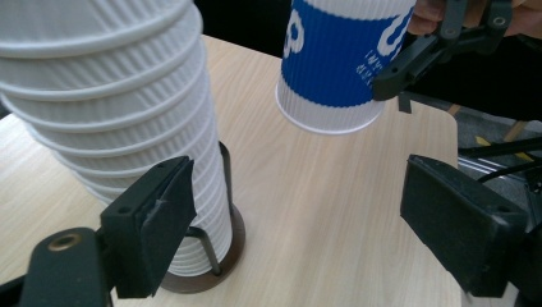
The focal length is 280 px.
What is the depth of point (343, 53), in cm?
13.6
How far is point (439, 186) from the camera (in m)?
0.072
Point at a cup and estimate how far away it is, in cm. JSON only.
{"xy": [345, 35], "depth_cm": 12.9}
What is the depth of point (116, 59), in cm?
8.5
